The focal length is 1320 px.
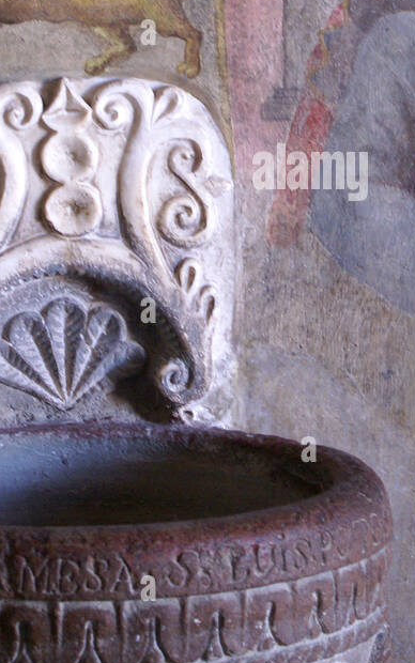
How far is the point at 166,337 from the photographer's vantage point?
2637 millimetres

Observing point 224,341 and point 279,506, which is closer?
point 279,506

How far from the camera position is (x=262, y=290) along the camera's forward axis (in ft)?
8.85

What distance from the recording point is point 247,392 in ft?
8.89

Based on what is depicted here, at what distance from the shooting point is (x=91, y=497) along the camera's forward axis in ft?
8.38

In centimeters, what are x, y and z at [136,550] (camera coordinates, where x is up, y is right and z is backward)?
(-30, -10, -186)

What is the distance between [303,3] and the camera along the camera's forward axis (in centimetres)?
265

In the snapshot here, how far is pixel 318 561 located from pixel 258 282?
0.86 m

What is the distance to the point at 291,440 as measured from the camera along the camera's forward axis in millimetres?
2517

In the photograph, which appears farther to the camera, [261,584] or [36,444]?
[36,444]

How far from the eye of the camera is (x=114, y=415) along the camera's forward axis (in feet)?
8.79

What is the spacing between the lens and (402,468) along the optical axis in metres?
2.73

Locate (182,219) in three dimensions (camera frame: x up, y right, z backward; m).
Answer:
(0.22, -0.05, -2.63)

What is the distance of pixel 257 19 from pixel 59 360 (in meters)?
0.79

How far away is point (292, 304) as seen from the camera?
2.70 meters

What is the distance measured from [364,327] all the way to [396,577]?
1.70ft

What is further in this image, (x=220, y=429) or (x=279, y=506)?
(x=220, y=429)

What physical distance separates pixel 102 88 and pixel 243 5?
1.09ft

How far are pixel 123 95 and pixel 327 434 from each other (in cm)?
80

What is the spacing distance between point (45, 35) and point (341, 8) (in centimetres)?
60

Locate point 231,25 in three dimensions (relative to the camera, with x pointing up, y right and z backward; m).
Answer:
(0.62, 0.05, -2.64)
